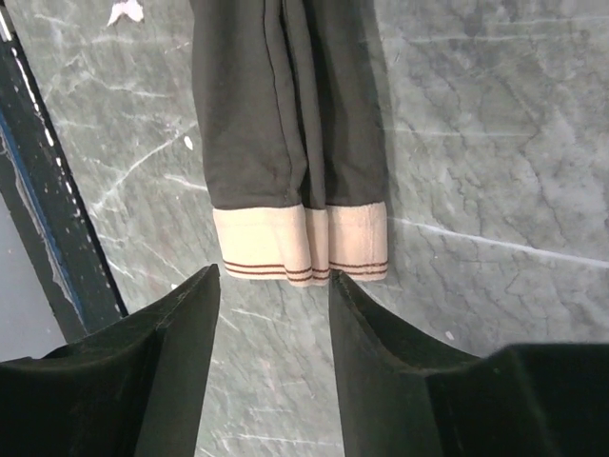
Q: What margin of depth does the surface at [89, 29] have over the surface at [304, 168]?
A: 7.3 centimeters
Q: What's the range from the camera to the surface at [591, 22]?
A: 13.2 centimeters
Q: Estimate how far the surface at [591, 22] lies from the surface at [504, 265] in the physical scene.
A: 8.8 centimeters
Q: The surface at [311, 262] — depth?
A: 19.9 centimeters
